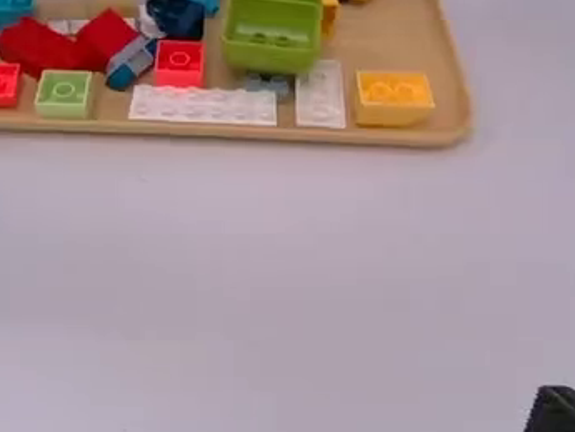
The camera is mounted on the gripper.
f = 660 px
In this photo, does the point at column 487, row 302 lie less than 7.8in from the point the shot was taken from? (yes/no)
No
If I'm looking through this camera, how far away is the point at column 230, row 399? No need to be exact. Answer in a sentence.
The distance between the lens and the point at column 230, row 399 is 13in.
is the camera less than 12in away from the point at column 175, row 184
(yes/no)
No
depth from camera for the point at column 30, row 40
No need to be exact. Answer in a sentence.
The distance from the camera to the point at column 30, row 40 is 17in.
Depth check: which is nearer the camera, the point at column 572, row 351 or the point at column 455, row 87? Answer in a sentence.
The nearer to the camera, of the point at column 572, row 351 and the point at column 455, row 87, is the point at column 572, row 351.
